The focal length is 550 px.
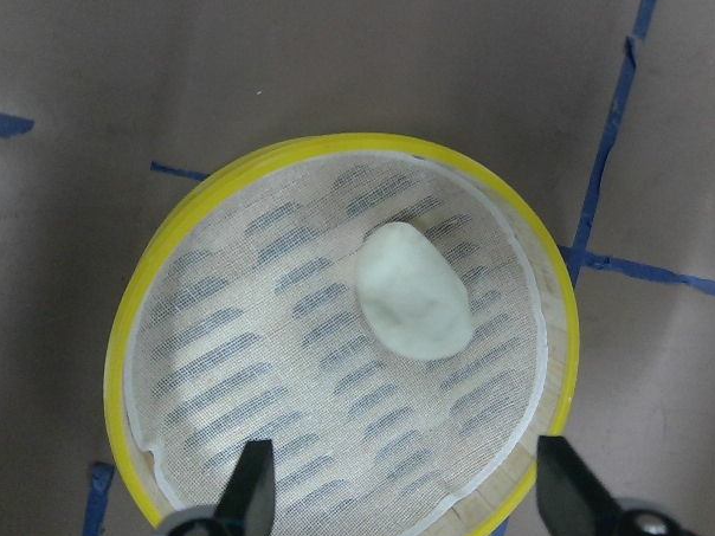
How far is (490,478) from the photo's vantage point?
11.19 inches

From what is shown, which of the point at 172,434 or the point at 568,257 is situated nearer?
the point at 172,434

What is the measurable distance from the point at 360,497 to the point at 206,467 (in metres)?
0.079

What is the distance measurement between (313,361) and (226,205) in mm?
87

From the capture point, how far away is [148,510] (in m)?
0.235

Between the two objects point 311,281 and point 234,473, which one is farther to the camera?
point 311,281

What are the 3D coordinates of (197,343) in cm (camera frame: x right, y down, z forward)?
(-7.5, 3.5, 25.9)

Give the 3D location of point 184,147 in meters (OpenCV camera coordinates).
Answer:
(-0.082, -0.057, 0.262)

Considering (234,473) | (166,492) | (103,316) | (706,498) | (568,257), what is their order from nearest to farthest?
(234,473), (166,492), (103,316), (568,257), (706,498)

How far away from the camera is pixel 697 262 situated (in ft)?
1.182

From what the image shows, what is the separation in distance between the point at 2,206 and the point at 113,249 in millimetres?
49

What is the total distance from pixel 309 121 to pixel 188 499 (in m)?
0.189

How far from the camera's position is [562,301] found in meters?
0.270

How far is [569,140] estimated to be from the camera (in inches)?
12.30

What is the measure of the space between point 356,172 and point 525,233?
0.285ft

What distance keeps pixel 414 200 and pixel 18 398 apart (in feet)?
0.714

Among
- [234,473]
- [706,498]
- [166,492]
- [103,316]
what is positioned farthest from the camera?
[706,498]

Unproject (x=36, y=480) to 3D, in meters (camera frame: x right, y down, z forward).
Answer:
(-0.165, 0.110, 0.286)

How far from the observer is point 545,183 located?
316 mm

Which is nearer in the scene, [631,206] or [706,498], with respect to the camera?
[631,206]

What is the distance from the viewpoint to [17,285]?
0.852ft

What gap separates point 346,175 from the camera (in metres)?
0.262

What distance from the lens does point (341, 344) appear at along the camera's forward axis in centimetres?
27.8
